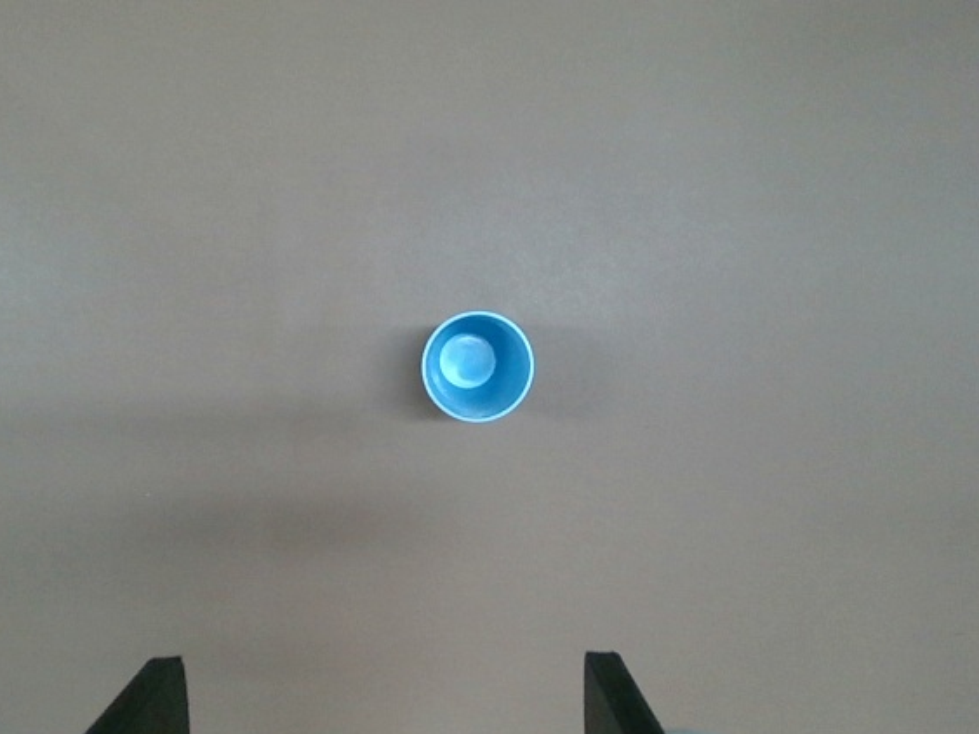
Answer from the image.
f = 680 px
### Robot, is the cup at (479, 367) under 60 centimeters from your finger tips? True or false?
true

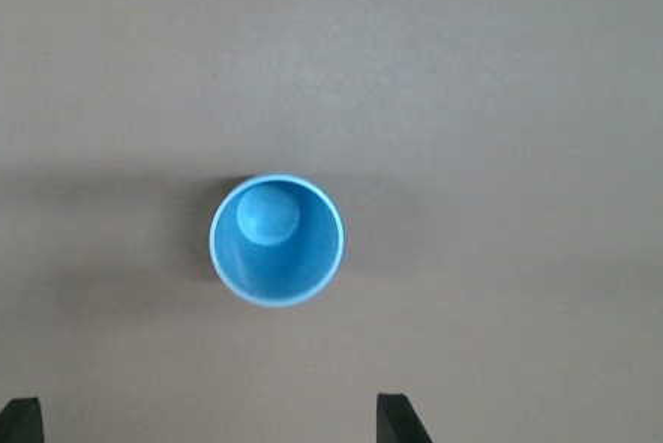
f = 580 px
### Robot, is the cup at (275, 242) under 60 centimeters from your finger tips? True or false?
true

